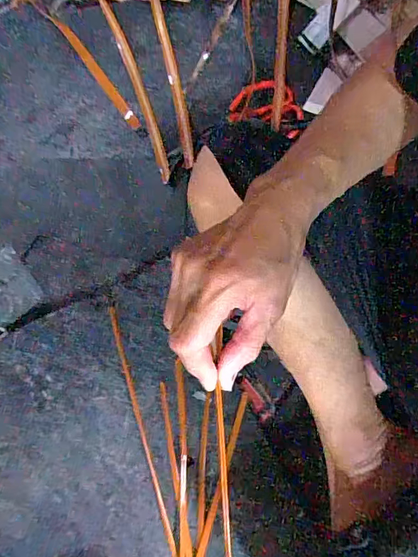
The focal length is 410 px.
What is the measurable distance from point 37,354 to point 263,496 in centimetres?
34.4

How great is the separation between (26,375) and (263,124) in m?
0.503

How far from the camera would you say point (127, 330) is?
55.4cm

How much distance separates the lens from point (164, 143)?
65.2 cm

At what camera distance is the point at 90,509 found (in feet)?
1.647

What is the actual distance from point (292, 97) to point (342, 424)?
19.53 inches

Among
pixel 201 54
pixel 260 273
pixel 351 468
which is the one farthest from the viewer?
pixel 201 54

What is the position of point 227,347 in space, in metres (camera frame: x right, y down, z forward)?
(0.013, 0.047, 0.274)

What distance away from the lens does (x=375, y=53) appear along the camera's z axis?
63.3cm

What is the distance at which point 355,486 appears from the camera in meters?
0.421

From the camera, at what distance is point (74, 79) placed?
0.672 m

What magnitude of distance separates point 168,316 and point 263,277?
0.073 meters

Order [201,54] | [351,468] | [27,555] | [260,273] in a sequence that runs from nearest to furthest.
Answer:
[260,273]
[351,468]
[27,555]
[201,54]

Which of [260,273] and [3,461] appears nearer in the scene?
[260,273]

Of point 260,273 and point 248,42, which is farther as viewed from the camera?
point 248,42

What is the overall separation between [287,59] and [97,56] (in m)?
0.313

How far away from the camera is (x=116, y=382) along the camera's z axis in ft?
1.762

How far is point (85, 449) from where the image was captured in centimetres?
51.8

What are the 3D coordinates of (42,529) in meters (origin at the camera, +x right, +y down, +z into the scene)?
(-0.198, 0.301, 0.500)

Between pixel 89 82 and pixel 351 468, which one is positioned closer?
pixel 351 468

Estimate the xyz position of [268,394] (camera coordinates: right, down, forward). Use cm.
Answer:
(8.2, 15.8, 55.0)

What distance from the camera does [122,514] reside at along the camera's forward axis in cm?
50.0

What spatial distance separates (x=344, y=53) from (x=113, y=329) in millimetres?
561
